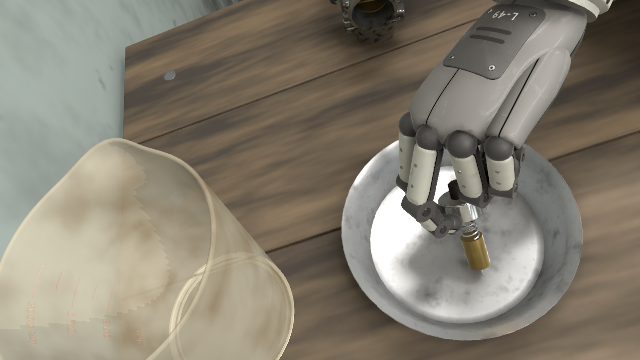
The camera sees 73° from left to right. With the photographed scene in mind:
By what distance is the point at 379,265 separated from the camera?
31.3 cm

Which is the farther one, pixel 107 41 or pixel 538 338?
pixel 107 41

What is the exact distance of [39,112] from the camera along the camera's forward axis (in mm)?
360

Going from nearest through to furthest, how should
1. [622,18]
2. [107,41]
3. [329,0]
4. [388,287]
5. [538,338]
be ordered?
1. [538,338]
2. [388,287]
3. [622,18]
4. [329,0]
5. [107,41]

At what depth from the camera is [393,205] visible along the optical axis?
33.2 centimetres

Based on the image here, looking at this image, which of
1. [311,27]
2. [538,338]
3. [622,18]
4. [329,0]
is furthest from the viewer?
[311,27]

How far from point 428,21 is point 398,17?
5.2cm

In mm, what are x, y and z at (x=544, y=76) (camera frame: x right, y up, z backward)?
(99, 46, -189)

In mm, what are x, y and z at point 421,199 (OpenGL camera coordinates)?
(54, -10, -227)

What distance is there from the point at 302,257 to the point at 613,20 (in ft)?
1.068

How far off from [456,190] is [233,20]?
0.350 meters

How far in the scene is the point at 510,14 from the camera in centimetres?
20.3

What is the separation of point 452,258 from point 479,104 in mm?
140

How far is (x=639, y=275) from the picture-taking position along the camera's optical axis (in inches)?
10.59

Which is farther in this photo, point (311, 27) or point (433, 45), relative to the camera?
point (311, 27)

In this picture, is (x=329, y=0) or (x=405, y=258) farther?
(x=329, y=0)

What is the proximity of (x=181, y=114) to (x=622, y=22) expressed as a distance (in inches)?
16.09

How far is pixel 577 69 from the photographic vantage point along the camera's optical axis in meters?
0.349

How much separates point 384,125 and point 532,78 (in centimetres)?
18.6

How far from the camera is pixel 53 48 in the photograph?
408 mm

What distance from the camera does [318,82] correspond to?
415mm

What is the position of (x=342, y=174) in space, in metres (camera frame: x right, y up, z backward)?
(0.019, 0.005, -0.360)

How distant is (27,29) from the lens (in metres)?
0.380
